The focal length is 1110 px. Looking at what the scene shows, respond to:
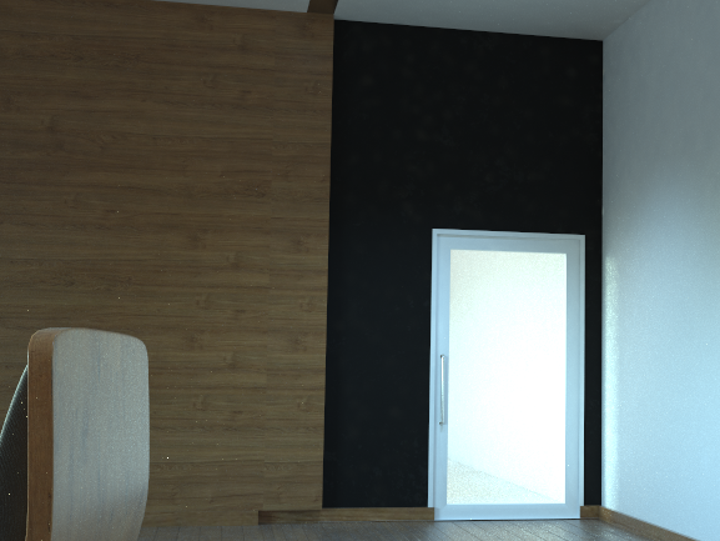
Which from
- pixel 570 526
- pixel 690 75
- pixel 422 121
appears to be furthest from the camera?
pixel 422 121

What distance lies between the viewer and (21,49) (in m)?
7.94

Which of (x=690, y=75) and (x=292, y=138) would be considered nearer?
(x=690, y=75)

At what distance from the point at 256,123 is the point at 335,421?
7.35 ft

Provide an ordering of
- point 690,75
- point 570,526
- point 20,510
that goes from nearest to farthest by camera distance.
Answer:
point 20,510
point 690,75
point 570,526

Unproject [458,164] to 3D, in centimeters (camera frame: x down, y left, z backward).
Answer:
(-81, -75, -837)

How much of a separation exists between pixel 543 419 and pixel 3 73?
461 centimetres

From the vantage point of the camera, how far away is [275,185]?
8079mm

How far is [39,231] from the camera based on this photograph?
25.7 feet

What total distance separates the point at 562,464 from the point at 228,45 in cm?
397

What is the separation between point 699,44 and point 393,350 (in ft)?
10.1

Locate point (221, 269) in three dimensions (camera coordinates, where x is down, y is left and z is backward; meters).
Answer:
(-0.01, 0.98, -7.98)

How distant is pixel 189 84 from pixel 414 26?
176 centimetres

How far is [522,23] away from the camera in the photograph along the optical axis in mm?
8261

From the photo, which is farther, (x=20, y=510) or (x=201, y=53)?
(x=201, y=53)

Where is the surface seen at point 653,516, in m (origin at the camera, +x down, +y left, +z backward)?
(1.65, -1.97, -7.27)

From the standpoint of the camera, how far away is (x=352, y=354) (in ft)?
26.7

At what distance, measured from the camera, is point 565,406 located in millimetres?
8313

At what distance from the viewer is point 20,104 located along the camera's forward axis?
791 cm

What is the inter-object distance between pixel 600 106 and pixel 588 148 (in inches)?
13.8

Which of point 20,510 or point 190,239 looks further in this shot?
point 190,239

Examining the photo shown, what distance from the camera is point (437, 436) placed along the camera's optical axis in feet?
26.8

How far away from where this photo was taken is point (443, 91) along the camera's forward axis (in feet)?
27.6
